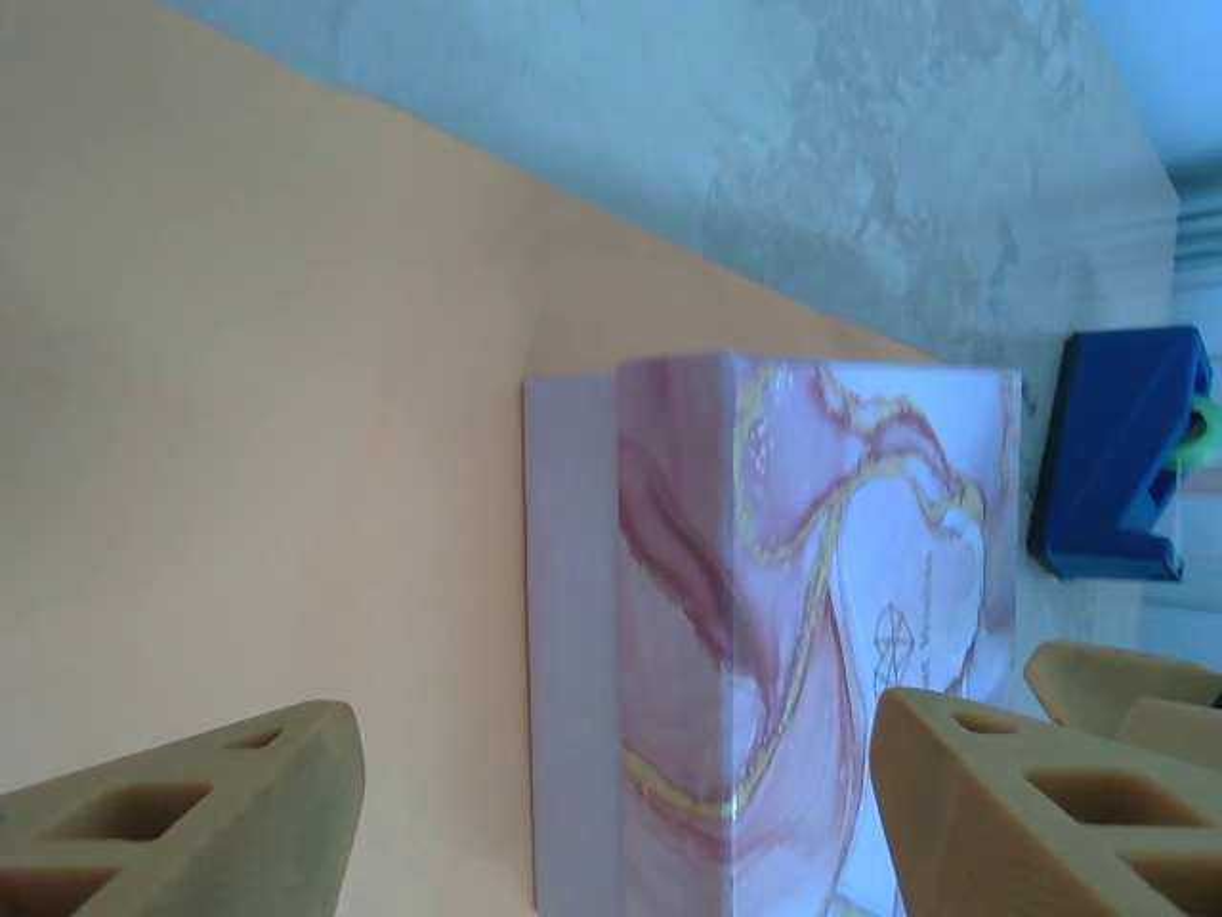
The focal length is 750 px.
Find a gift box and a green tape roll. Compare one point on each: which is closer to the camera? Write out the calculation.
Gift box: pixel (770, 543), depth ≈ 15.0 cm
Green tape roll: pixel (1198, 449), depth ≈ 42.7 cm
Depths: 15.0 < 42.7
Closer: gift box
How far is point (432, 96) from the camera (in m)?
0.173
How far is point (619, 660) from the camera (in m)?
0.166
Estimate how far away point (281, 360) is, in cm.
15.2
